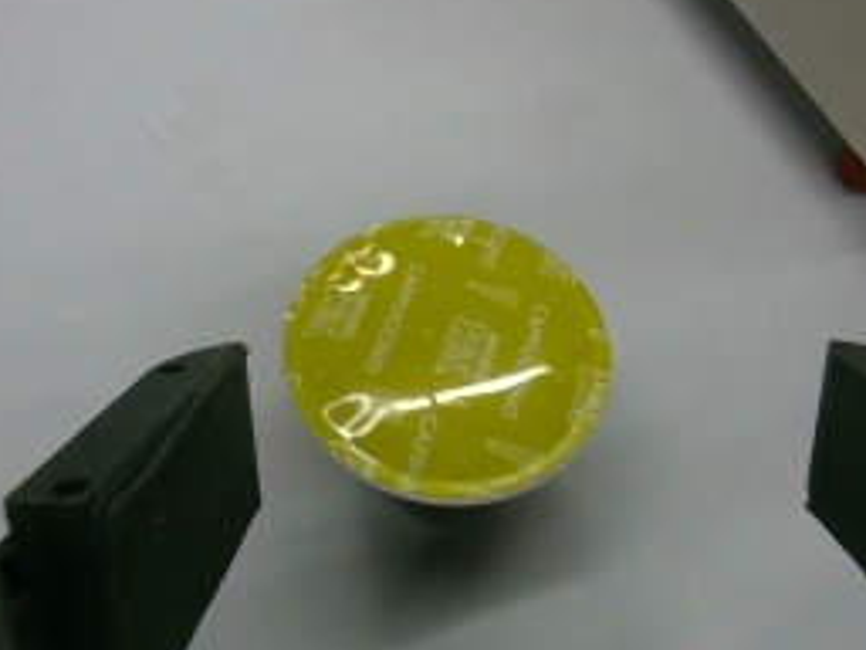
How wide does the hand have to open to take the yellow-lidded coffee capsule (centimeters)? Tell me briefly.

The true width of the yellow-lidded coffee capsule is 5.2 cm.

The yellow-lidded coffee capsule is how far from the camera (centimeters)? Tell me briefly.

The estimated depth of the yellow-lidded coffee capsule from the camera is 11.7 cm.

